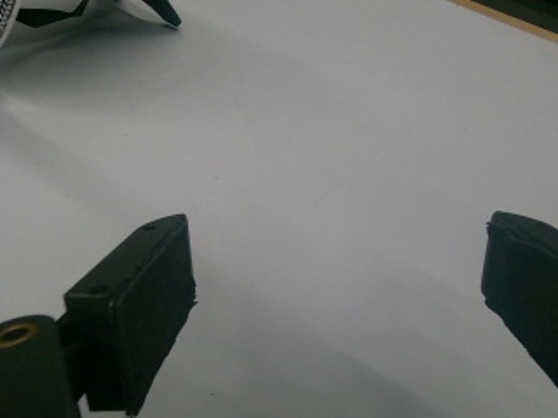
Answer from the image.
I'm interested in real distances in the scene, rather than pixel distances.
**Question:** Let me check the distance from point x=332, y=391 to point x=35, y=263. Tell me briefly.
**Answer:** Close to 11cm.

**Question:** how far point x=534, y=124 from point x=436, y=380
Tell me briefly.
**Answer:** The distance is about 19cm.

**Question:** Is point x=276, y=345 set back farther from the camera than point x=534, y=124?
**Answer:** No.

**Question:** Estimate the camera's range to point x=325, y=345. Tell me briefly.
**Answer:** Somewhere near 12cm.

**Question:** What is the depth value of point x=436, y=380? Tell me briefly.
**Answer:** Looks like 12cm.

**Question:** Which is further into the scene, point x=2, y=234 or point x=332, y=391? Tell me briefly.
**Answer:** My answer is point x=2, y=234.

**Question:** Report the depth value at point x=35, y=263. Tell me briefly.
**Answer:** 13cm from the camera.

